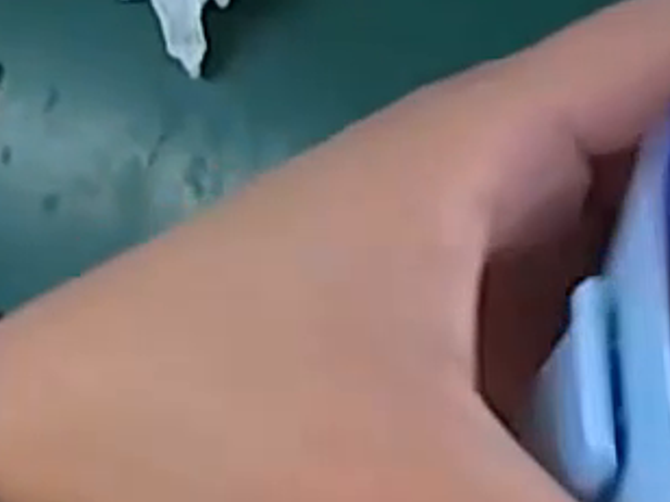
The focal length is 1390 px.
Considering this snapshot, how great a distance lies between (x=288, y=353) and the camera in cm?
18.9

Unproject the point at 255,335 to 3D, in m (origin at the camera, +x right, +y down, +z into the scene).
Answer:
(-0.011, 0.012, 0.192)

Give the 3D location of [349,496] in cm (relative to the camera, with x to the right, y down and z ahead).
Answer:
(0.2, 3.1, 17.8)

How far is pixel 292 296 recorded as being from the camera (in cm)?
19.2

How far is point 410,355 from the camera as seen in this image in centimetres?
18.3

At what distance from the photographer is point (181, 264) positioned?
0.676ft

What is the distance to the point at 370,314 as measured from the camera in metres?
0.186

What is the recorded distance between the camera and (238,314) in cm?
19.5

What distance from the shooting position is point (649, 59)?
0.195 metres

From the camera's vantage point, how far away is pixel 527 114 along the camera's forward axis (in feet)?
0.631

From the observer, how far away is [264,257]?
0.197 meters
